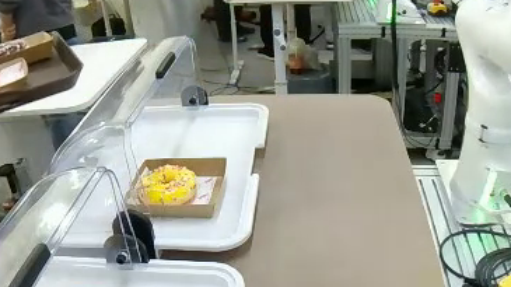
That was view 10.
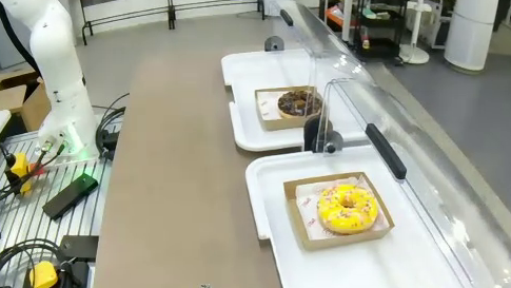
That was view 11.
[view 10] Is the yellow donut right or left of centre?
left
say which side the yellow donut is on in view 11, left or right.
right
